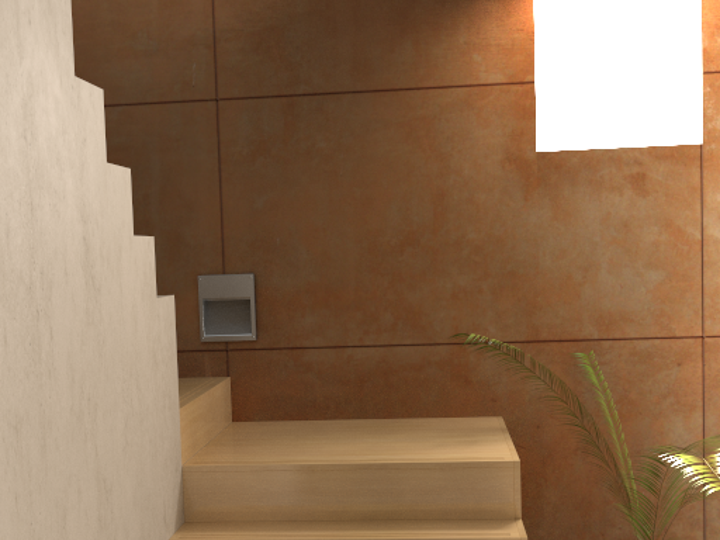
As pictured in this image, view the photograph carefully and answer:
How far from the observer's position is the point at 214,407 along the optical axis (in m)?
4.49

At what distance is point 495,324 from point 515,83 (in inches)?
35.6

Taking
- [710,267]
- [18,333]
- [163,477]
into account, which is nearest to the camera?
[18,333]

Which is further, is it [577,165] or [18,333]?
[577,165]

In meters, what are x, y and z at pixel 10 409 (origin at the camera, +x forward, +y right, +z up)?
(2.31, -0.66, -0.26)

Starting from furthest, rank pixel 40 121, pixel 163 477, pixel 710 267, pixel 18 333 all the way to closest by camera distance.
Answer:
1. pixel 710 267
2. pixel 163 477
3. pixel 40 121
4. pixel 18 333

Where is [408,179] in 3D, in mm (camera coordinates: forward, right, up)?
(4816, 182, 343)

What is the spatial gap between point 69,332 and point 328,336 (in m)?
2.19

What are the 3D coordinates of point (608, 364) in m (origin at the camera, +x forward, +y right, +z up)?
(4.79, 0.94, -0.36)

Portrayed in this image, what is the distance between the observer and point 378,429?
4.56 meters

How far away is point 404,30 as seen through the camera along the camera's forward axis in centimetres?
481

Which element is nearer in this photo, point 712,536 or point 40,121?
point 40,121

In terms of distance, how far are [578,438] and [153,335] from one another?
5.78 ft

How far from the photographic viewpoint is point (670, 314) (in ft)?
15.6

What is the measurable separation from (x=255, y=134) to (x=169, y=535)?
5.85 feet

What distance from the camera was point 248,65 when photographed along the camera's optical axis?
484 centimetres

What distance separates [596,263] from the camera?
478 cm

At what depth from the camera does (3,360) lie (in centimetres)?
229

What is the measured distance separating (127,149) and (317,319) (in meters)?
1.00

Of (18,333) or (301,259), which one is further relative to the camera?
(301,259)

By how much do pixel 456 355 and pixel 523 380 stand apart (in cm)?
27

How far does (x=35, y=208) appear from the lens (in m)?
2.52

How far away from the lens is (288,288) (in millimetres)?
4851
